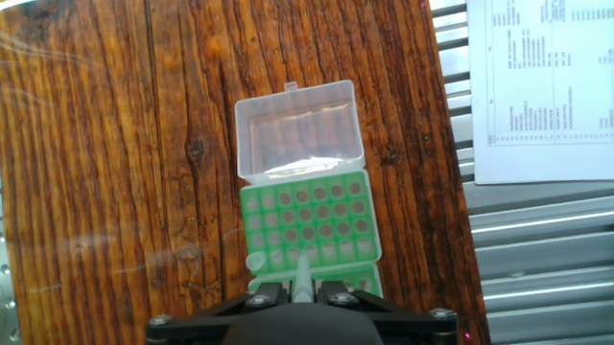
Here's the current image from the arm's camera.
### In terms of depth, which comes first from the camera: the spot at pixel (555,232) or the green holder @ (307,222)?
the green holder @ (307,222)

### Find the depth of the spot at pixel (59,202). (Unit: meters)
0.596m

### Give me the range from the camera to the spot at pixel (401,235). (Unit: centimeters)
52.7cm

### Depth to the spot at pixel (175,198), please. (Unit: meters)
0.572m

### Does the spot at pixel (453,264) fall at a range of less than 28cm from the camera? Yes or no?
no

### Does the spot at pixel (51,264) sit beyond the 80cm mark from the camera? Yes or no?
no

